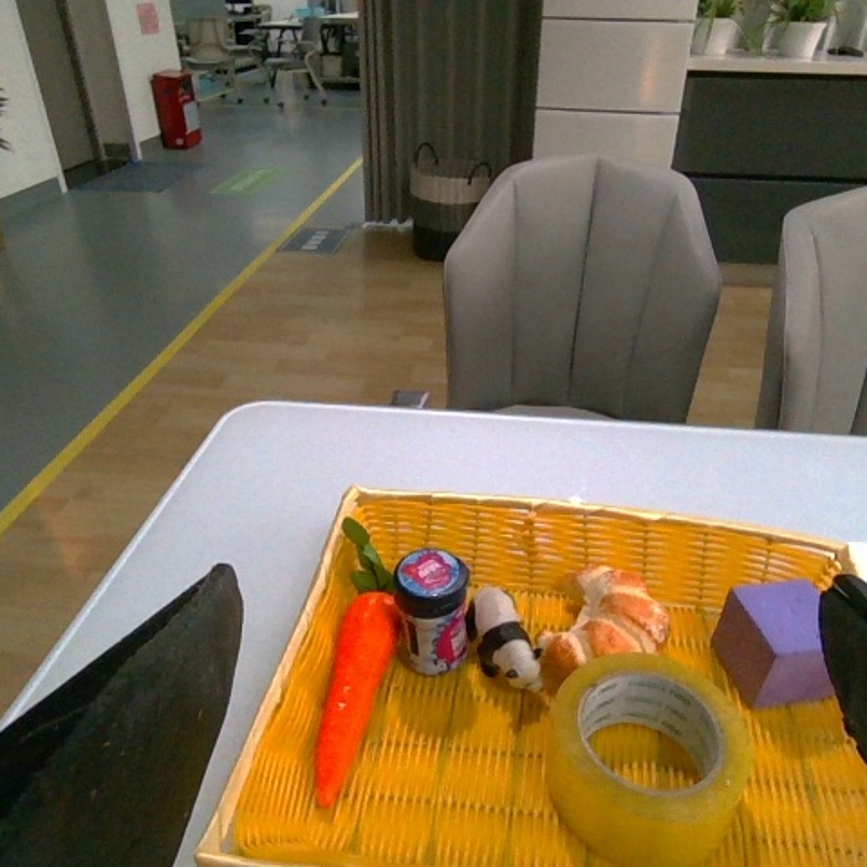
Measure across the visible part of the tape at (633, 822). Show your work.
True size ≈ 11.0 cm
Edges: (548, 760), (750, 760)
Size in pixels = 750 - 548 = 202 px
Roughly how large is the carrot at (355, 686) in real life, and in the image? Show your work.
True size ≈ 13.6 cm
Edges: (326, 806), (379, 593)
Size in pixels = sqrt((379 - 326)^2 + (806 - 593)^2) = 219 px
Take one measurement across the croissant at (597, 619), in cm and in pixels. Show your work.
True size ≈ 8.6 cm
Edges: (537, 646), (651, 597)
Size in pixels = sqrt((651 - 537)^2 + (646 - 597)^2) = 124 px
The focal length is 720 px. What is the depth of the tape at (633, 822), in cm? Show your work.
Depth = focal length * true size / size in pixels = 720 * 11.0 / 202 = 39.2 cm
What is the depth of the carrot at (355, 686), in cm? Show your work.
Depth = focal length * true size / size in pixels = 720 * 13.6 / 219 = 44.7 cm
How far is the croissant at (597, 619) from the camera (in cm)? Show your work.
Depth = focal length * true size / size in pixels = 720 * 8.6 / 124 = 49.9 cm
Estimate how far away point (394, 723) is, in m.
0.47
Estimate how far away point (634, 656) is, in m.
0.45
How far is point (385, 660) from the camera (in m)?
0.48
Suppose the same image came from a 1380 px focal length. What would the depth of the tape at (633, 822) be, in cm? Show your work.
Depth = focal length * true size / size in pixels = 1380 * 11.0 / 202 = 75.1 cm
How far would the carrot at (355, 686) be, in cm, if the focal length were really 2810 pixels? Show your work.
Depth = focal length * true size / size in pixels = 2810 * 13.6 / 219 = 174.5 cm
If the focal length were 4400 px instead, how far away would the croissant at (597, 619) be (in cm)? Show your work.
Depth = focal length * true size / size in pixels = 4400 * 8.6 / 124 = 305.2 cm
